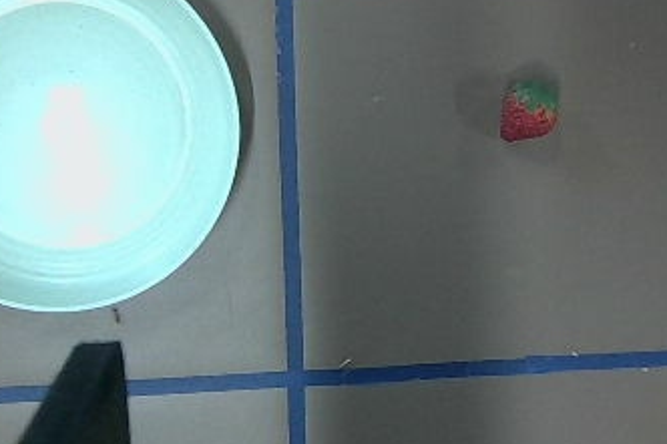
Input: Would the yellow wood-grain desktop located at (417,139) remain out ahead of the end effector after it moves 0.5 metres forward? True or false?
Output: no yellow wood-grain desktop in this image
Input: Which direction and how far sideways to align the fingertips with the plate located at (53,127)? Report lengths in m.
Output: 0.176 to the left
